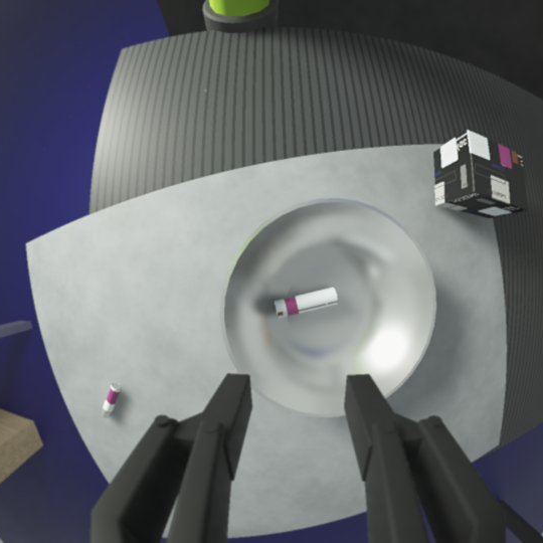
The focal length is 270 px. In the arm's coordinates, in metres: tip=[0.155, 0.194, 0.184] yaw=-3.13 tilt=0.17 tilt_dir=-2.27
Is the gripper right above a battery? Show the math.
Battery: pixel (306, 302)
Going straight down, the gripper lands at: (281, 326)
Offset right in the picture ~ 0.018 m
Offset up in the picture ~ 0.023 m
Picture right, in the arm's axes = (cos(yaw), sin(yaw)) = (cos(-3.13), sin(-3.13)) = (-1.000, -0.012)
Picture up, in the arm's axes = (-sin(yaw), cos(yaw)) = (0.012, -1.000)
Move = offset right * picture right + offset up * picture up = 0.018 * (-1.000, -0.012) + 0.023 * (0.012, -1.000) = (-0.018, -0.023) m
Goal = tip + move = (0.155, 0.194) + (-0.018, -0.023) = (0.137, 0.171) m
Distance to move = sqrt((-0.018)**2 + (-0.023)**2) = 0.029 m
Lined up (within 0.02 m)? 0.029 >= 0.02, so no
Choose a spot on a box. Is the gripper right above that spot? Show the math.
Box: pixel (479, 177)
Going straight down, the gripper lands at: (281, 326)
Offset right in the picture ~ 0.161 m
Offset up in the picture ~ 0.128 m
Picture right, in the arm's axes = (cos(yaw), sin(yaw)) = (cos(-3.13), sin(-3.13)) = (-1.000, -0.012)
Picture up, in the arm's axes = (-sin(yaw), cos(yaw)) = (0.012, -1.000)
Move = offset right * picture right + offset up * picture up = 0.161 * (-1.000, -0.012) + 0.128 * (0.012, -1.000) = (-0.159, -0.130) m
Goal = tip + move = (0.155, 0.194) + (-0.159, -0.130) = (-0.004, 0.064) m
Distance to move = sqrt((-0.159)**2 + (-0.130)**2) = 0.205 m
Lined up (within 0.02 m)? 0.205 >= 0.02, so no
